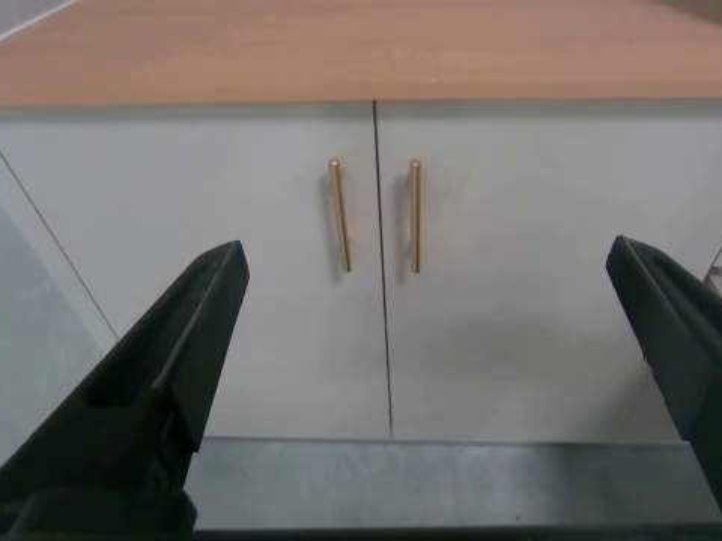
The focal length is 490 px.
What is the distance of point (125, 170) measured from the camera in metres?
0.514

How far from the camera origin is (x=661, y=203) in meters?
0.513

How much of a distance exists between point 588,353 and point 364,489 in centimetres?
51.1

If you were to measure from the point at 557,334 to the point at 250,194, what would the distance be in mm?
454

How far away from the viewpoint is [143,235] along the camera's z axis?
0.574 m

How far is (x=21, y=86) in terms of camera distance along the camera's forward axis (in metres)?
0.455

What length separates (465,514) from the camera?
90.1cm

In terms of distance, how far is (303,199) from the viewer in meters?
0.530

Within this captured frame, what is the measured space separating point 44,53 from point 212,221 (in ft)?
0.780

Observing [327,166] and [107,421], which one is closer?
[107,421]

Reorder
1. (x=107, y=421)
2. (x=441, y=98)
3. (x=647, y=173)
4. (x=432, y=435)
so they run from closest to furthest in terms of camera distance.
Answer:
1. (x=107, y=421)
2. (x=441, y=98)
3. (x=647, y=173)
4. (x=432, y=435)

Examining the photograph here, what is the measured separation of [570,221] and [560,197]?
3.9 cm

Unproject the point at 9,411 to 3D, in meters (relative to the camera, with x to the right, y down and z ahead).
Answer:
(-0.395, 0.159, 0.572)

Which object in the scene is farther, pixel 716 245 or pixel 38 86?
pixel 716 245

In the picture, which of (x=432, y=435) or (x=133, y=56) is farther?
(x=432, y=435)

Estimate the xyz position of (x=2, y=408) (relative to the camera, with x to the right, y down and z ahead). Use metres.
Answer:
(-0.396, 0.153, 0.562)

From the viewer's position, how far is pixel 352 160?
0.495 meters

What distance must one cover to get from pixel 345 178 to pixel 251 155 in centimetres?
9.5

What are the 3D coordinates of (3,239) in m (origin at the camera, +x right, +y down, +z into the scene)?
(-0.388, -0.033, 0.557)

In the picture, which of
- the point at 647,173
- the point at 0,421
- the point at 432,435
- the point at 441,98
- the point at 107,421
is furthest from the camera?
the point at 432,435

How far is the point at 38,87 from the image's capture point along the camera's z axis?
0.452 meters

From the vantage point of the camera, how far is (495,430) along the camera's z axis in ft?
2.841

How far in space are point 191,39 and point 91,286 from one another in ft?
1.066
